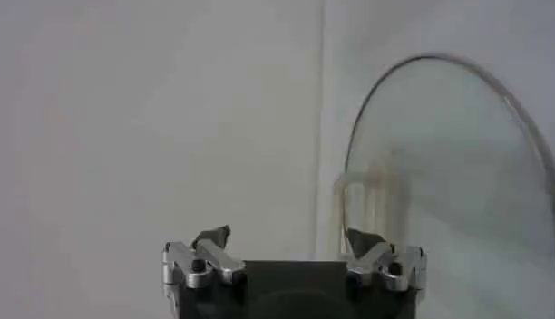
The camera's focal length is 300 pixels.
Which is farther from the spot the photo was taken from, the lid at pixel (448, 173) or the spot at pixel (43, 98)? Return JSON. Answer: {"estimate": "spot at pixel (43, 98)"}
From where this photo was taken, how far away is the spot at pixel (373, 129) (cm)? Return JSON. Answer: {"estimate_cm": 34.3}
